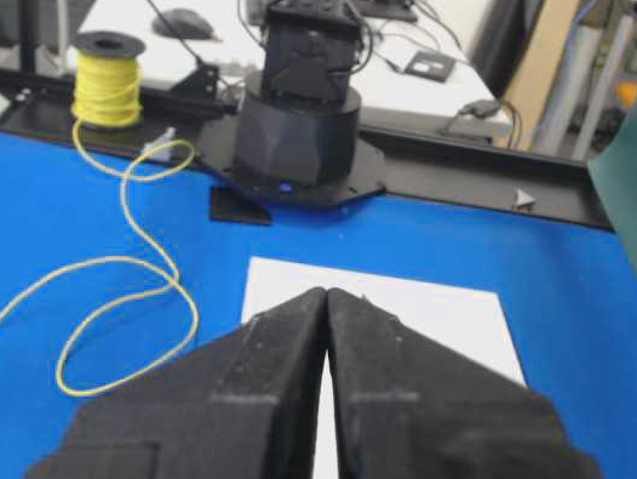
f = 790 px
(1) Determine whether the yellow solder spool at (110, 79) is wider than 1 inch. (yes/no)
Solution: Yes
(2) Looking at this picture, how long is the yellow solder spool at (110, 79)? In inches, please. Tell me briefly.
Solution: About 3.9 inches.
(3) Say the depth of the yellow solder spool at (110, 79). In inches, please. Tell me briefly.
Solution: Depth: 31.0 inches.
